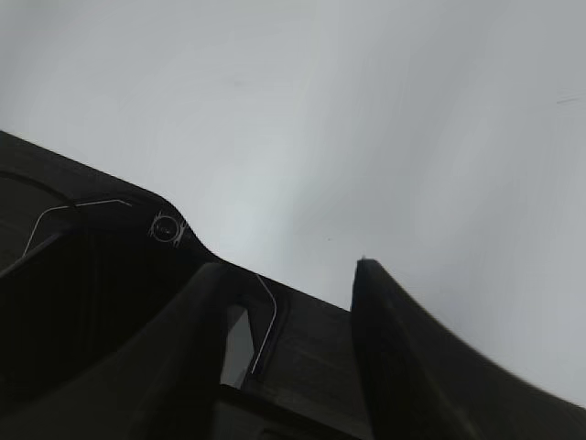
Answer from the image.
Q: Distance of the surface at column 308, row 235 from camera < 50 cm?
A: Yes.
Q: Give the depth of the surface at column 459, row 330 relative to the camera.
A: Estimated at 28.9 cm.
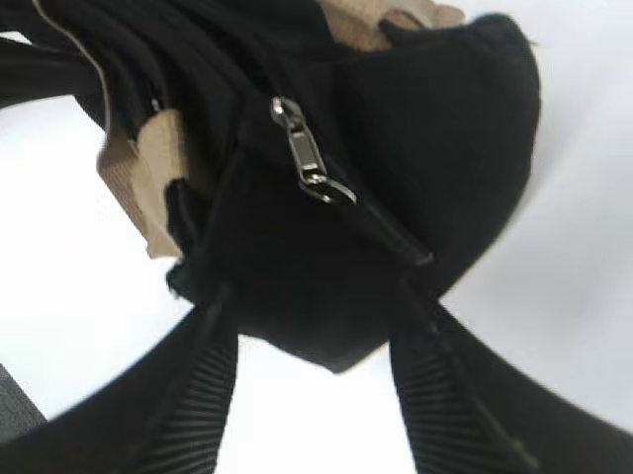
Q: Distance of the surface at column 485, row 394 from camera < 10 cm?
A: Yes.
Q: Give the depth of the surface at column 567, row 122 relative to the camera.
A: Estimated at 28.3 cm.
